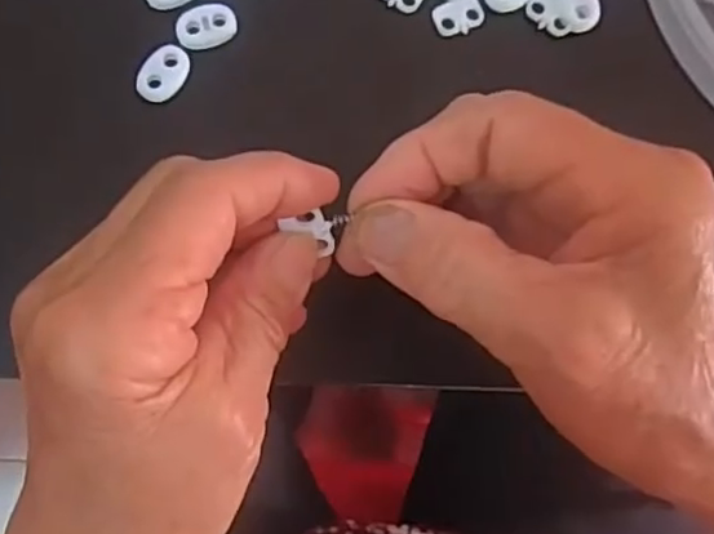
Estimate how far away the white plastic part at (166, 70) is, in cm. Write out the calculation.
Edge pixels: (181, 48), (144, 100)
Physical size: about 2.4 cm
Size in pixels = sqrt((181 - 144)^2 + (100 - 48)^2) = 64 px
Focal length: about 800 px
Depth = focal length * physical size / size in pixels = 800 * 2.4 / 64 = 30.0 cm
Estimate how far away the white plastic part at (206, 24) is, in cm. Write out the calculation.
Edge pixels: (175, 27), (237, 27)
Physical size: about 2.4 cm
Size in pixels = 237 - 175 = 62 px
Depth = focal length * physical size / size in pixels = 800 * 2.4 / 62 = 31.0 cm
